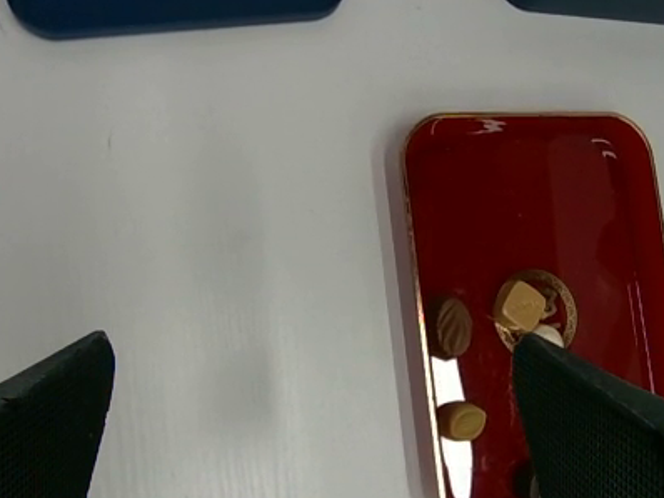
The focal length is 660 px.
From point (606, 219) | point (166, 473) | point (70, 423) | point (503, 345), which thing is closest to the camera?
point (70, 423)

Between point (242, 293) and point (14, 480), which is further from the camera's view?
point (242, 293)

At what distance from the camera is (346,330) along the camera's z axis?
35.9 centimetres

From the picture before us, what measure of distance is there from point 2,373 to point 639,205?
1.232 feet

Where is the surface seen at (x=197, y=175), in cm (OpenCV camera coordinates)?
(-7.2, -3.9, 35.3)

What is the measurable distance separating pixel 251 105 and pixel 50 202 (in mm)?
118

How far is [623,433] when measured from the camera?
0.316 feet

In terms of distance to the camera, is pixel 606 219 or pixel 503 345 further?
pixel 606 219

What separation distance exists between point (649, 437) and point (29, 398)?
95mm

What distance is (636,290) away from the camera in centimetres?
40.7

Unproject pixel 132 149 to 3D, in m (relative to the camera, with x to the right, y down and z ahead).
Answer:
(-0.105, -0.053, 0.347)

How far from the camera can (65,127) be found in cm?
34.0

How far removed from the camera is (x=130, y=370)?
1.076 feet

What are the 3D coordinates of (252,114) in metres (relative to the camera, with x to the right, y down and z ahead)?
(-0.044, -0.075, 0.367)

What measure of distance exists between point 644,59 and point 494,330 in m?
0.218

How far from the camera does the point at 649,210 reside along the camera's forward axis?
0.404m

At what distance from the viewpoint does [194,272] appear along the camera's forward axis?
344 millimetres

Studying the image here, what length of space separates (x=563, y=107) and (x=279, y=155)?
18.7 centimetres

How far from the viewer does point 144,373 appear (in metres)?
0.329

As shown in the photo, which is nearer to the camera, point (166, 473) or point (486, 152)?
point (166, 473)

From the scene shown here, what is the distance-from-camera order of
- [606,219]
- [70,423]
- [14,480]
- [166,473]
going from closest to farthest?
[14,480] < [70,423] < [166,473] < [606,219]

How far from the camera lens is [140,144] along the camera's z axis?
348mm

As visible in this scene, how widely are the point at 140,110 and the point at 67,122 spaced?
0.038m
